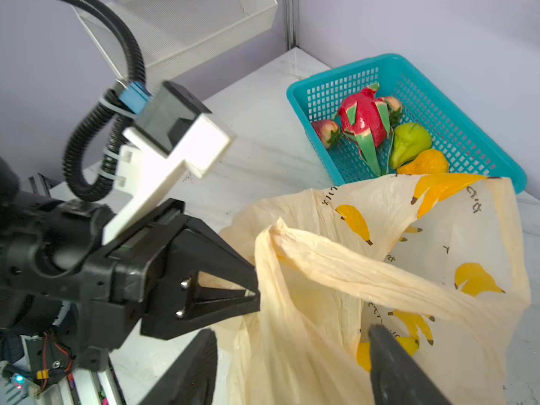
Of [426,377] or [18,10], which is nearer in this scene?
[426,377]

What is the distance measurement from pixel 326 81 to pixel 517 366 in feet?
1.713

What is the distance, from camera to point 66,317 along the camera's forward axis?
424 millimetres

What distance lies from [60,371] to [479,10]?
32.02 inches

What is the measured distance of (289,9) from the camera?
26.83 inches

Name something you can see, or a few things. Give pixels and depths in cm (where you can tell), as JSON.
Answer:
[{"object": "dragon fruit", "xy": [363, 121], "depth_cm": 45.6}, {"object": "green pear", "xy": [410, 142], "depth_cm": 44.7}, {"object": "yellow fruit", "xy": [363, 355]}, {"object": "strawberry", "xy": [324, 133]}, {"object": "orange pear", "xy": [425, 162], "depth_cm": 42.4}]

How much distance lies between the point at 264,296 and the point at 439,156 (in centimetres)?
43.0

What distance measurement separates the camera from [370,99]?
1.526 ft

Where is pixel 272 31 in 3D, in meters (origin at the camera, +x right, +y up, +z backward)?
(0.010, 0.453, -0.701)

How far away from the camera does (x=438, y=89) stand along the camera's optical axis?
43.8 centimetres

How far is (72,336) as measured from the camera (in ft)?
1.346

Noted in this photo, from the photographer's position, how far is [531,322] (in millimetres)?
344

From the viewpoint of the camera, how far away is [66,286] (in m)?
0.157

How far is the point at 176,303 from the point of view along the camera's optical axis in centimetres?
16.5

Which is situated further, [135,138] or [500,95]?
[500,95]

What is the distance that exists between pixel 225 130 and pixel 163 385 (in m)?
0.111

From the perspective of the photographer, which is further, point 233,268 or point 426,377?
point 233,268

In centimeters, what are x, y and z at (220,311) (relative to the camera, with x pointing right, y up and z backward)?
(-3.3, -6.9, -17.6)
